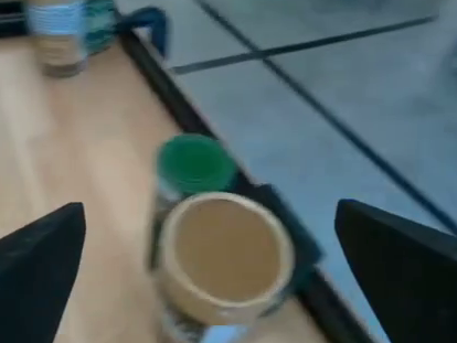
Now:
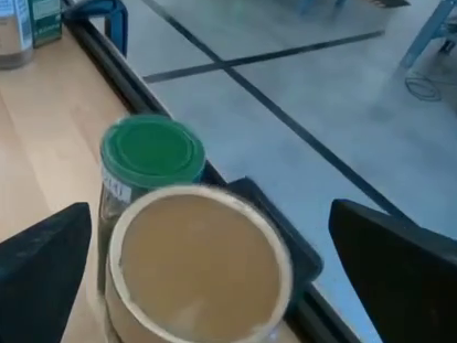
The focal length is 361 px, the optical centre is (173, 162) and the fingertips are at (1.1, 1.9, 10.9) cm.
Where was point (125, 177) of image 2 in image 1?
[172, 182]
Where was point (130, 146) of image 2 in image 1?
[178, 159]
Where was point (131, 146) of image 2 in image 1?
[179, 160]
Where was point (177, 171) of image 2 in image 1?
[211, 181]
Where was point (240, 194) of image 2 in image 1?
[257, 199]
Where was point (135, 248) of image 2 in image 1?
[181, 238]
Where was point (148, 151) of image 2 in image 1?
[190, 165]
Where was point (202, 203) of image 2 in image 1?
[229, 206]
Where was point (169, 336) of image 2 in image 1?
[201, 292]
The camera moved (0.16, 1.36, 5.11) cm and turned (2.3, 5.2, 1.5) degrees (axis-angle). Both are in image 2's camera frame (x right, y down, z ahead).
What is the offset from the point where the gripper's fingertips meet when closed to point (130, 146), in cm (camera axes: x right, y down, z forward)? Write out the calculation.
Same point in image 1: (178, 159)
Lens distortion: small
With the camera's turn undone = (178, 159) rotated by (-2.3, -5.2, -1.5) degrees = (145, 174)
Shift in y = 174 − 146 = 28 px
Pixels from centre = 174 − 162 = 12 px
Depth = (focal length × move down − pixels from centre × move ahead) / shift = (361 × 1.36 − 12 × 5.11) / 28 = (490.96 − 61.32) / 28 = 429.64 / 28 = 15.3 cm
Right of the camera = (x − centre x) × depth / focal length = (130 − 173) × 15.3 / 361 = -1.8 cm
Down from the camera = (y − centre y) × depth / focal length = (146 − 162) × 15.3 / 361 = -0.7 cm
Offset = (right, down, depth) − fingertips = (-1.8, -0.7, 15.3) − (1.1, 1.9, 10.9) = (-2.9, -2.6, 4.4) cm
Between the fingers? no
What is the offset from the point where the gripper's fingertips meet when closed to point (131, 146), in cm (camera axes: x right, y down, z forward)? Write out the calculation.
Same point in image 1: (179, 160)
Lens distortion: small
With the camera's turn undone = (179, 160) rotated by (-2.3, -5.2, -1.5) degrees = (146, 175)
Shift in y = 175 − 146 = 29 px
Pixels from centre = 175 − 162 = 13 px
Depth = (focal length × move down − pixels from centre × move ahead) / shift = (361 × 1.36 − 13 × 5.11) / 29 = (490.96 − 66.43) / 29 = 424.53 / 29 = 14.6 cm
Right of the camera = (x − centre x) × depth / focal length = (131 − 173) × 14.6 / 361 = -1.7 cm
Down from the camera = (y − centre y) × depth / focal length = (146 − 162) × 14.6 / 361 = -0.6 cm
Offset = (right, down, depth) − fingertips = (-1.7, -0.6, 14.6) − (1.1, 1.9, 10.9) = (-2.8, -2.5, 3.7) cm
Between the fingers? no
